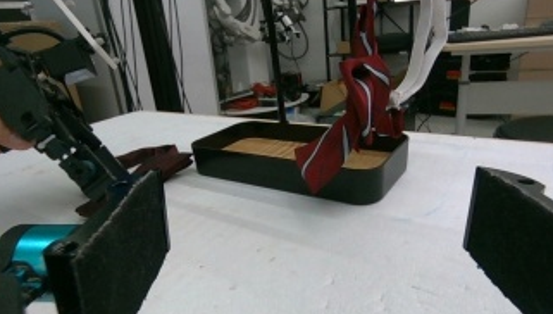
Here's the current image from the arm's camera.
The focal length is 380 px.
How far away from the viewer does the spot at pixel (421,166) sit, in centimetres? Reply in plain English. Close to 34.7 cm.
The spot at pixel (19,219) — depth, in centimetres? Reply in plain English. That's 32.4 cm.
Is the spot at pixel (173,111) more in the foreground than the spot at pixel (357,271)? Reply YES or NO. NO
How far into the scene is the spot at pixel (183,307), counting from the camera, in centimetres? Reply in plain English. Its depth is about 19.9 cm.
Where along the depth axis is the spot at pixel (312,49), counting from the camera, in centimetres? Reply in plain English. It's roughly 334.3 cm from the lens.
